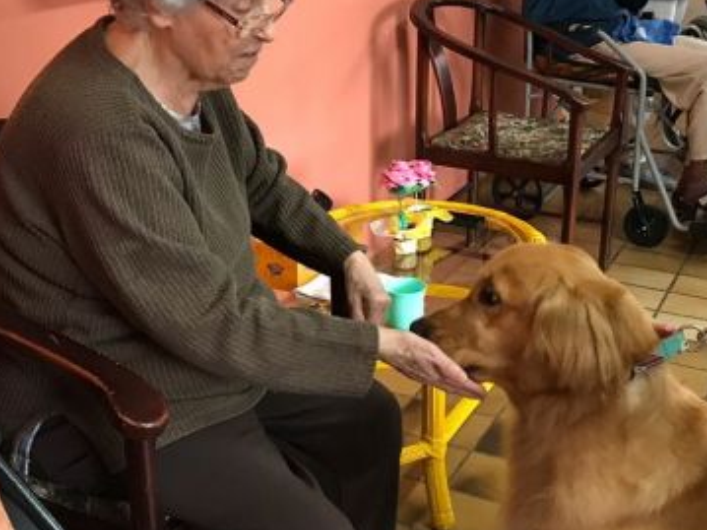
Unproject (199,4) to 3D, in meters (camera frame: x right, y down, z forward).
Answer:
(-0.20, -0.34, 1.32)

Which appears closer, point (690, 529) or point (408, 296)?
point (690, 529)

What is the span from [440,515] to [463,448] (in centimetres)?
31

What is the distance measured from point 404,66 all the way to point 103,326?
2.11 metres

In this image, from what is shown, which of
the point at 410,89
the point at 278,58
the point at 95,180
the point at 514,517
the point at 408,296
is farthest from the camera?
the point at 410,89

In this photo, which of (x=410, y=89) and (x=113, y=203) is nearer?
(x=113, y=203)

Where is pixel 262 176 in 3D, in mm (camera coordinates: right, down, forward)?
(-150, -148, 1700)

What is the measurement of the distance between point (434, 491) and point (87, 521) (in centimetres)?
87

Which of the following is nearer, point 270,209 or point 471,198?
point 270,209

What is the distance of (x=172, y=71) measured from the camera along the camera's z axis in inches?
54.9

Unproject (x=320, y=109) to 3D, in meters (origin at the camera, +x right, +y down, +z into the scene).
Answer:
(-0.09, -0.43, 2.82)

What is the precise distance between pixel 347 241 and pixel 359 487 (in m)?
0.41

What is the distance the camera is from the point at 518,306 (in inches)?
54.4

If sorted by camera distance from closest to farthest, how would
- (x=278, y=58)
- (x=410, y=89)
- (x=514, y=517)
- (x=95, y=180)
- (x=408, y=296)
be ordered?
(x=95, y=180), (x=514, y=517), (x=408, y=296), (x=278, y=58), (x=410, y=89)

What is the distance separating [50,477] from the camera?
4.58 feet

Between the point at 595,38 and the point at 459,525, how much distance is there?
1.99m

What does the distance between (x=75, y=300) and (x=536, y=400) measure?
0.64 metres

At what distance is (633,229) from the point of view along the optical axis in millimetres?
3567

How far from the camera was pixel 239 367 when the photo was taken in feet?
4.35

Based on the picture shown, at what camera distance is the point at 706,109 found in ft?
11.1

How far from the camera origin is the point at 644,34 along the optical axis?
352 centimetres

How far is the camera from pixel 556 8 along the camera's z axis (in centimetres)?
341

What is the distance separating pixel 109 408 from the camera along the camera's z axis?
3.79 feet
